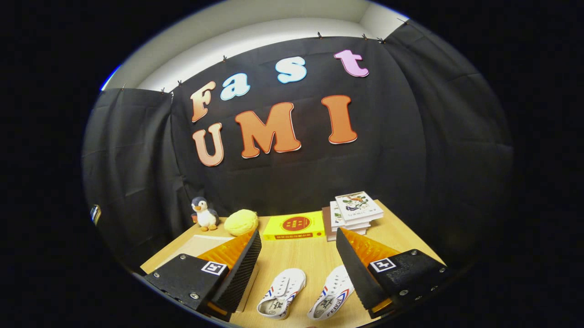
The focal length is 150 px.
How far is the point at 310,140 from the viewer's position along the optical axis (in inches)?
31.04

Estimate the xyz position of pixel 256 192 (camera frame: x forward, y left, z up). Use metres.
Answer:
(0.893, 0.253, -0.160)

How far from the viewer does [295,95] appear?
0.75m

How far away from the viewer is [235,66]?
0.76 meters

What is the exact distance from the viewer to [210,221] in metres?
0.66

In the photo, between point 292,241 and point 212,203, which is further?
point 212,203

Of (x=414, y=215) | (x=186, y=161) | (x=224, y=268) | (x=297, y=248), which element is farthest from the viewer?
(x=186, y=161)

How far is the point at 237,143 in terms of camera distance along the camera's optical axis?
0.86m

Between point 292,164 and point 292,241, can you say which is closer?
point 292,241

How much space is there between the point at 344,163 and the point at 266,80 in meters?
0.74

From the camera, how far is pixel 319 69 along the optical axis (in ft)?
2.27

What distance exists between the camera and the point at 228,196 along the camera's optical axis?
935 millimetres

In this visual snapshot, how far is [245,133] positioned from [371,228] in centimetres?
86.1

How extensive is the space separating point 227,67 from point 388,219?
1.48m

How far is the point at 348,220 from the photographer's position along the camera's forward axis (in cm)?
47.4

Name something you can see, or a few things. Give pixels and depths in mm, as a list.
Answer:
- bench (310,259): 400 mm
- pale flat panel (205,243): 358 mm

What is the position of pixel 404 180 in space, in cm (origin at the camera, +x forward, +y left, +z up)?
(72.1, -63.6, -7.2)

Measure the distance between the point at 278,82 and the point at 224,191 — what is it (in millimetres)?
887
